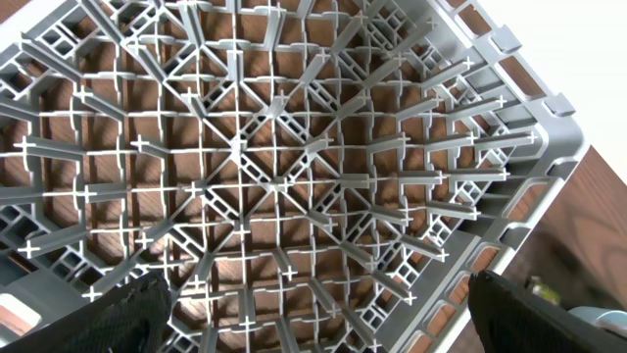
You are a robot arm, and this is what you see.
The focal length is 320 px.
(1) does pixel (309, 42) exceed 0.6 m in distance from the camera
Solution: no
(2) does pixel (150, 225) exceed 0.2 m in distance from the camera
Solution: yes
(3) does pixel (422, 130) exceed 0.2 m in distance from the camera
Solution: yes
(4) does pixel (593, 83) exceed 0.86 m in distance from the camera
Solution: no
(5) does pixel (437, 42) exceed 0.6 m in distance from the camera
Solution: no
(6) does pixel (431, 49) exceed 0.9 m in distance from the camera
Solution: no
